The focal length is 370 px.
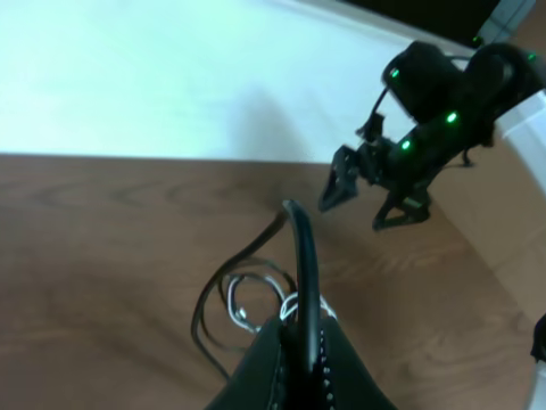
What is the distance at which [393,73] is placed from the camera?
399 mm

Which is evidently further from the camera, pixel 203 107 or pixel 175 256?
pixel 203 107

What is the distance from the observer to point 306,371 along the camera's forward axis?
0.075 m

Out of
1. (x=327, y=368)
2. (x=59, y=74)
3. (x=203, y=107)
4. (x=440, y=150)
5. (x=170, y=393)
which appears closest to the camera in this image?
(x=327, y=368)

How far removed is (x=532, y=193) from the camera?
871 millimetres

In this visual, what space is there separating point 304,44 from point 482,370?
741mm

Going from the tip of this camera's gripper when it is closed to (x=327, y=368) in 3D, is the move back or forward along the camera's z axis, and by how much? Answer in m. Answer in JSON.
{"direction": "back", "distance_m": 0.029}

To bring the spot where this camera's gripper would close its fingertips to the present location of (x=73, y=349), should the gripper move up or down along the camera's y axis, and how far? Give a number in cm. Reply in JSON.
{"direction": "down", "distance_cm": 15.1}

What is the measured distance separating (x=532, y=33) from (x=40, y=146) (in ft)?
3.625

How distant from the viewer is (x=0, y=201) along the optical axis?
596 mm

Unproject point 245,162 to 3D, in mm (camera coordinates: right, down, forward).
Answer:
(-64, -101, 882)

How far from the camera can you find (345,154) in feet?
1.482

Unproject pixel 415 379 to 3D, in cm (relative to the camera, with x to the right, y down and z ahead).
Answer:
(25.6, 31.3, 64.1)

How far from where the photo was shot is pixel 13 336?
479mm

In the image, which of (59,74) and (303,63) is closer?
(59,74)

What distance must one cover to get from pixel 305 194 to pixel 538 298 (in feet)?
2.112

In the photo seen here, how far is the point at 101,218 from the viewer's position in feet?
2.099

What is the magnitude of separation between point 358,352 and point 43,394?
1.512 ft

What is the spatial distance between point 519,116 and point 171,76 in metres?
0.554

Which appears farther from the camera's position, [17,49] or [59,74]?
[59,74]

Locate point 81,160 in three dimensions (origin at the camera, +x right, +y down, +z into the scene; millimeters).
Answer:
(-351, -83, 707)

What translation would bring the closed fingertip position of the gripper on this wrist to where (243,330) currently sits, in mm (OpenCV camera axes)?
(-51, 166, 496)

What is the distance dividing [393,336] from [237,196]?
420mm

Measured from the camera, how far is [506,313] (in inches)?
33.84

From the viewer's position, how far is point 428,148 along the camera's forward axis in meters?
0.387

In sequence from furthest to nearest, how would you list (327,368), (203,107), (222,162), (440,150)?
(222,162)
(203,107)
(440,150)
(327,368)

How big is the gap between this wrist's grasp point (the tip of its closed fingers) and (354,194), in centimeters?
35.3
